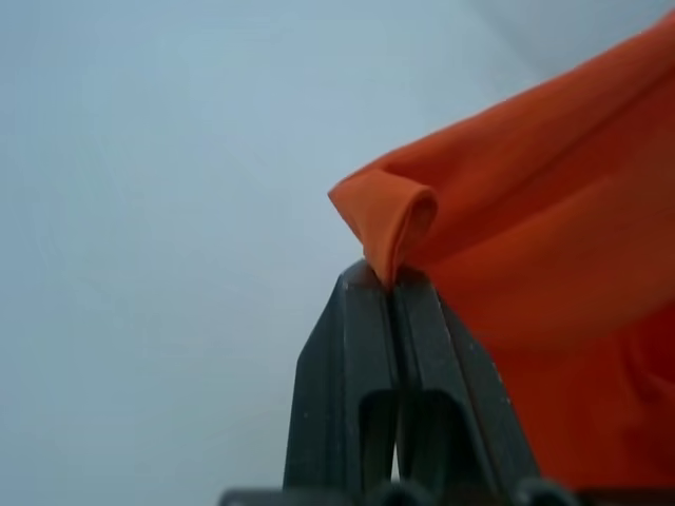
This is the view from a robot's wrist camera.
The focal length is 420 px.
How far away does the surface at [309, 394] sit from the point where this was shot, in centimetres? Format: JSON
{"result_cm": 6}
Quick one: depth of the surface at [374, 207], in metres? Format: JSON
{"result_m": 0.08}
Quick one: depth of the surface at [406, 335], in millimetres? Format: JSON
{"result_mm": 69}
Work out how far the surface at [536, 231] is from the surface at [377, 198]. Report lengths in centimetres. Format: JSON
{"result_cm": 4}
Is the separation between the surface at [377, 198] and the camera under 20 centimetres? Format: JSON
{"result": true}
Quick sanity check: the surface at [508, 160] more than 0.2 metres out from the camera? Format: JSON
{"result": false}
